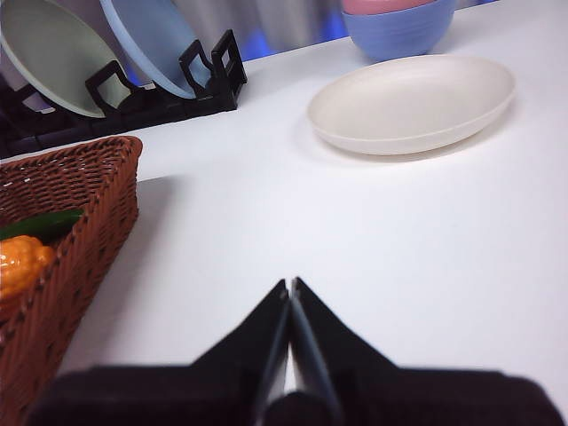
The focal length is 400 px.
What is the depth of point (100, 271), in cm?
31.2
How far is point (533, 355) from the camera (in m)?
0.20
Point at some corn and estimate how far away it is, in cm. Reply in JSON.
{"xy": [20, 261], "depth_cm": 26.5}
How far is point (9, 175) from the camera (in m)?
0.39
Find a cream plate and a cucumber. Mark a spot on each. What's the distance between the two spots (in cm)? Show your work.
Cream plate: at (412, 103), depth ≈ 43.8 cm
Cucumber: at (40, 224), depth ≈ 34.0 cm
Offset in the image plane ≈ 36.8 cm
Depth offset = 43.8 - 34.0 = 9.8 cm
Straight-line distance = √(offset in the image plane² + depth offset²) = √(36.8² + 9.8²) = 38.1 cm
